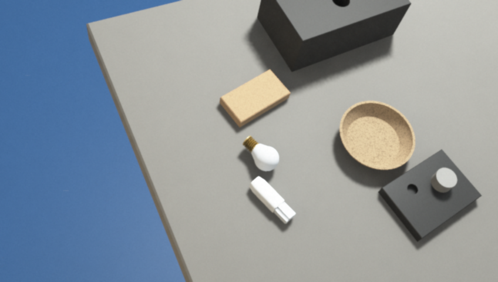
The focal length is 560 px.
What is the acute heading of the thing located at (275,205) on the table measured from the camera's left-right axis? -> 46 degrees
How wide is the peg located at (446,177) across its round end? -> 2 cm
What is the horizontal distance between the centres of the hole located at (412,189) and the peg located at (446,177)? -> 3 cm
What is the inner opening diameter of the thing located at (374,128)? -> 7 cm
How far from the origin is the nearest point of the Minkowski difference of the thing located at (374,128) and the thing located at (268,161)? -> 6 cm
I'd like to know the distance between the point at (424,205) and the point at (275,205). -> 14 cm
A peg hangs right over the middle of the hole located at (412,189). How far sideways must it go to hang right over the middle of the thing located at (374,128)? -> 6 cm
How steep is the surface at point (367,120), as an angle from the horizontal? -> 0 degrees
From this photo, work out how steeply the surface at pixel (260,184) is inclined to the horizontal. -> 3 degrees
